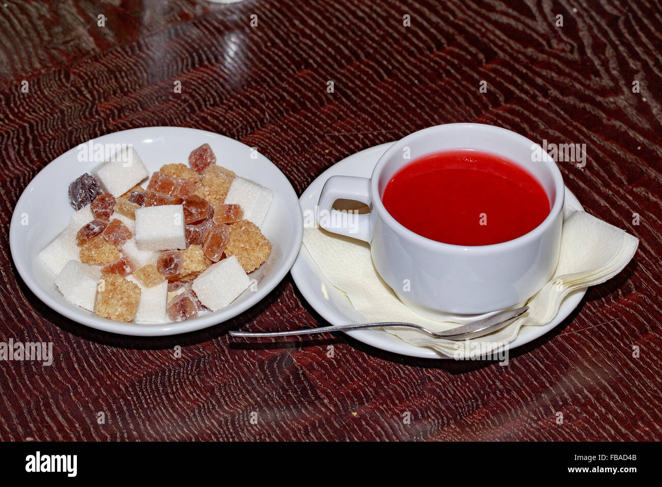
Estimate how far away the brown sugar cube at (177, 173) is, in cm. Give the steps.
Edges: (160, 168), (199, 175)
Physical span ≈ 2.2 cm
Span in pixels = sqrt((199 - 160)^2 + (175 - 168)^2) = 40 px
Focal length ≈ 1160 px
Depth = focal length * physical span / span in pixels = 1160 * 2.2 / 40 = 63.8 cm
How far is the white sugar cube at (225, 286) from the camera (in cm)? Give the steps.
Edges: (198, 300), (242, 268)
Physical span ≈ 2.7 cm
Span in pixels = sqrt((242 - 198)^2 + (300 - 268)^2) = 54 px
Depth = focal length * physical span / span in pixels = 1160 * 2.7 / 54 = 58.0 cm
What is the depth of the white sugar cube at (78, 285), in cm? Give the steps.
Edges: (55, 278), (96, 292)
Physical span ≈ 2.1 cm
Span in pixels = sqrt((96 - 55)^2 + (292 - 278)^2) = 43 px
Depth = focal length * physical span / span in pixels = 1160 * 2.1 / 43 = 56.7 cm
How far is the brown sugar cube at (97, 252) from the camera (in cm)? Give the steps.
Edges: (79, 252), (120, 252)
Physical span ≈ 2.1 cm
Span in pixels = 120 - 79 = 41 px
Depth = focal length * physical span / span in pixels = 1160 * 2.1 / 41 = 59.4 cm
